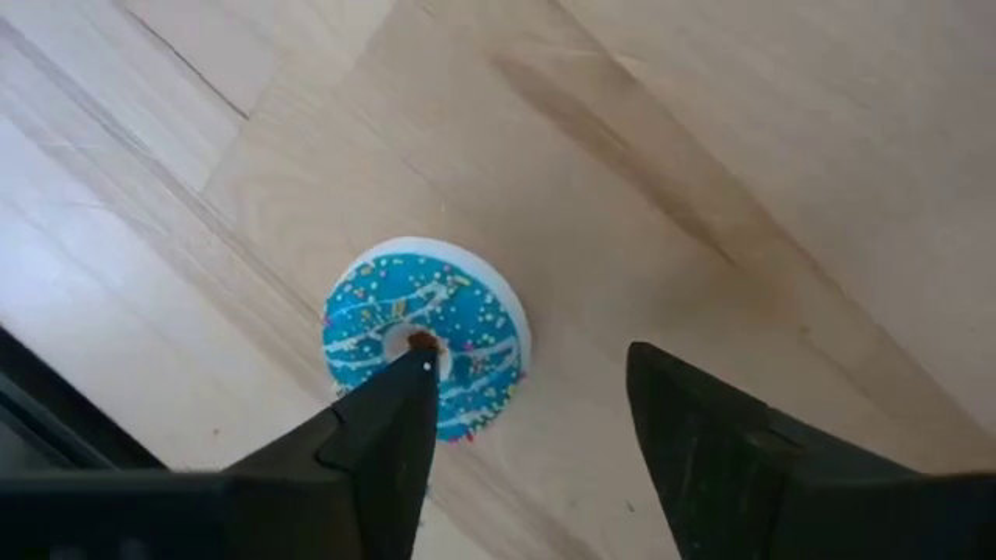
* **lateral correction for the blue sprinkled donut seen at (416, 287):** left
